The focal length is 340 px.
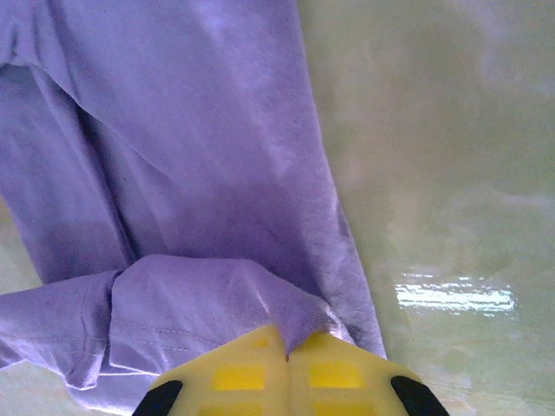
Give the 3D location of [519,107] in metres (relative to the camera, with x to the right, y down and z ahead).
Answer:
(0.066, -0.028, 0.093)

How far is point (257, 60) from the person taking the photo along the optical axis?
0.114 meters

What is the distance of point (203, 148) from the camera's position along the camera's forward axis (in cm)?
13.6

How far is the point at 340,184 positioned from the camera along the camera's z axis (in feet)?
0.402

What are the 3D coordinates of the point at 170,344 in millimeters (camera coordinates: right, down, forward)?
(-46, 57, 141)

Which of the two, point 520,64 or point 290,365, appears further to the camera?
point 520,64

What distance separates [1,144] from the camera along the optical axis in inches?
7.06

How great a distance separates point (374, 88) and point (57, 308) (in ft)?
0.566

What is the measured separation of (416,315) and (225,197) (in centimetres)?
8.9

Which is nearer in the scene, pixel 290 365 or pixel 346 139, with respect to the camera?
pixel 290 365

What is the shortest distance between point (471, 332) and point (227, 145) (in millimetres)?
115

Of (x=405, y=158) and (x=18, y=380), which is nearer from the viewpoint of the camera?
(x=405, y=158)

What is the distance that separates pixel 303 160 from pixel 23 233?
0.181 metres

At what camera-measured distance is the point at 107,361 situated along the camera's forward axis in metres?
0.160

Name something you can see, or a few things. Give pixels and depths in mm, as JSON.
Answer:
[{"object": "lavender t-shirt", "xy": [199, 157], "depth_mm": 138}]

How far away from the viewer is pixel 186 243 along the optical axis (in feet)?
0.518

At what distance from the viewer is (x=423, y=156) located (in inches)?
4.24

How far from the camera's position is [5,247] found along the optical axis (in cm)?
24.4
